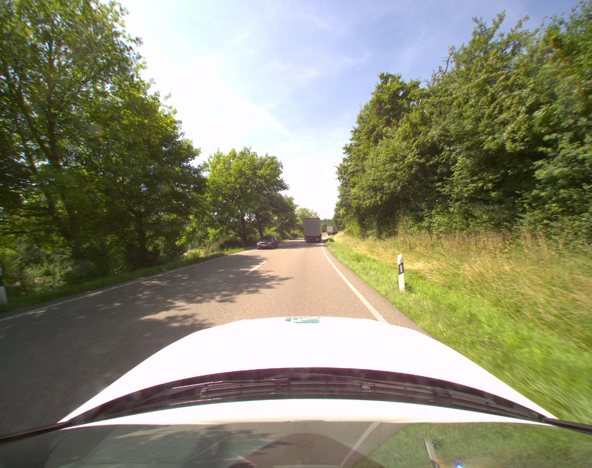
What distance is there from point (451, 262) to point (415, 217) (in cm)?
874

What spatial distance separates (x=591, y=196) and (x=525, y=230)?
5.36ft

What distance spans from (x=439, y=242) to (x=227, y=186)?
21.4 meters

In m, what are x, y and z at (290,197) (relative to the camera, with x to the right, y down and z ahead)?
(-2.37, -8.50, 53.58)

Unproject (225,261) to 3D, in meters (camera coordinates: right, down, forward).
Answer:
(-4.34, 1.68, 12.86)

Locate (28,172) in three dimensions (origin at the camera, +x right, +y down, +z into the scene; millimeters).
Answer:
(-8603, -1895, 7020)

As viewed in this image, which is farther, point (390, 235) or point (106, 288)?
point (390, 235)

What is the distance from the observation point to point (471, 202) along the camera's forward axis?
9.40 meters

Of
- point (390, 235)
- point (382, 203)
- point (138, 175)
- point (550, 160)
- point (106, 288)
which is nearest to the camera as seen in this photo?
point (550, 160)

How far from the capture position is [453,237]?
9785 millimetres

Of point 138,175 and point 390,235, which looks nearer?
point 138,175

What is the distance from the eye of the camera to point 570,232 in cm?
562

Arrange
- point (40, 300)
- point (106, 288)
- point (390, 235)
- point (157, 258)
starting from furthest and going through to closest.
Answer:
point (390, 235), point (157, 258), point (106, 288), point (40, 300)

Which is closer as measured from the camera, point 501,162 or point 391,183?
point 501,162

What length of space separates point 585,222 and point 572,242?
53cm

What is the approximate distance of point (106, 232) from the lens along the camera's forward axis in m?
11.2

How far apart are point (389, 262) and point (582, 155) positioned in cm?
637

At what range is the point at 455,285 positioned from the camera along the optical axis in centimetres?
587

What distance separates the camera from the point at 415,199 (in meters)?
13.4

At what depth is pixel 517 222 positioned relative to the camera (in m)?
6.98

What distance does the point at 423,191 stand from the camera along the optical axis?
12.0m

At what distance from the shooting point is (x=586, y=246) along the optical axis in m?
5.22

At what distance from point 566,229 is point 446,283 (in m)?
3.19
